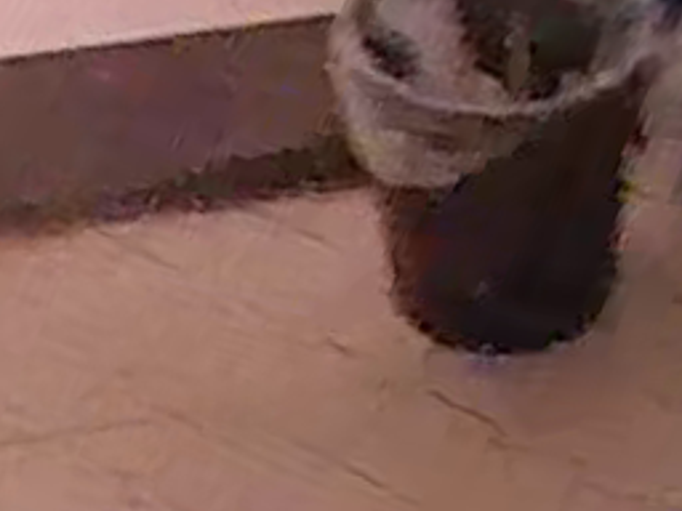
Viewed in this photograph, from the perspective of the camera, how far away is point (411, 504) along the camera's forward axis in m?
1.25

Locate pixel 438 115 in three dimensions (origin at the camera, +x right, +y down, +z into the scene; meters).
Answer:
(0.068, -0.098, 1.217)

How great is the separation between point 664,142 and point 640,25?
8.9 centimetres

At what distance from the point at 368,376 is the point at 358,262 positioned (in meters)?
0.13

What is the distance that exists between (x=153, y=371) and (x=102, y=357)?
0.05 m

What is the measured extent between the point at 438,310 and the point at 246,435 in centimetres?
17.4

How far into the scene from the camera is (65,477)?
1290 millimetres

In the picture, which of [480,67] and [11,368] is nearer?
[480,67]

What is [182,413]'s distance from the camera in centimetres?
132.8

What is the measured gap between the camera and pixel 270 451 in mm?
1294

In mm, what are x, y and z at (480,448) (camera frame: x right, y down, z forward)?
(104, 144, 1282)

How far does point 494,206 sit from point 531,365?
132 mm

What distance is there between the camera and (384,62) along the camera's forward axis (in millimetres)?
1209

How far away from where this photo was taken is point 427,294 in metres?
1.30

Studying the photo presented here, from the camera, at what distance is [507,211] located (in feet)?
4.22

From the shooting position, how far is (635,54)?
1298 millimetres

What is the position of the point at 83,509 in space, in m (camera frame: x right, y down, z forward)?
(-0.190, 0.188, 1.267)

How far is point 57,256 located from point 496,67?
0.43 metres

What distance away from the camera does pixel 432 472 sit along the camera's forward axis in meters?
1.27
